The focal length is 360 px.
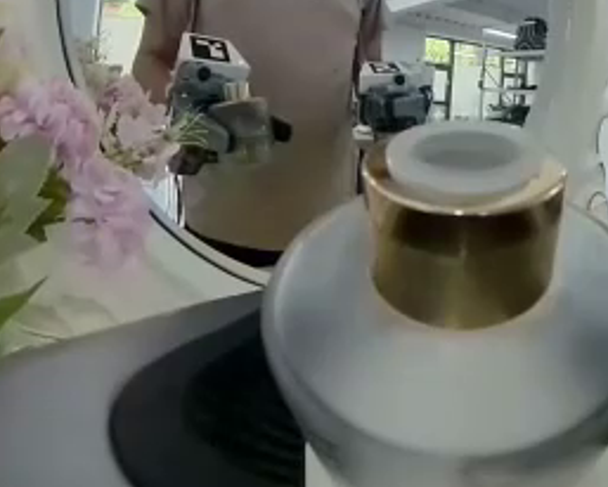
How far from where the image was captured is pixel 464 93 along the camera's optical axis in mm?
4481

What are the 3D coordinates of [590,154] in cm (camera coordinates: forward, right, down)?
(30.2, 31.1, -8.1)

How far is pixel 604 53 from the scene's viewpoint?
0.816 ft

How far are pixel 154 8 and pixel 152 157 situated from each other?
548 mm

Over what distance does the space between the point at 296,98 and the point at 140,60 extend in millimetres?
290

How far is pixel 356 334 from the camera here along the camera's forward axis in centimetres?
8.7

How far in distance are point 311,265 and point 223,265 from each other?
0.571ft

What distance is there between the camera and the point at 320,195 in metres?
0.70

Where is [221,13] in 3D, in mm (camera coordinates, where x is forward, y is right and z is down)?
(540, -164, -363)

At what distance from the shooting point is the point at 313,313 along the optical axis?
0.315ft

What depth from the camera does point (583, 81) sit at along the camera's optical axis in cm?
26.9

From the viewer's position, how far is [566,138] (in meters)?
0.29

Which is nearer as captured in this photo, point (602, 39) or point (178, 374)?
point (178, 374)

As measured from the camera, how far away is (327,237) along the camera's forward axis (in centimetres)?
10.8

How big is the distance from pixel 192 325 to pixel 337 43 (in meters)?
0.60

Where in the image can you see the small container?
(460,322)

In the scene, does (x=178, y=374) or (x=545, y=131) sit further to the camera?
(x=545, y=131)
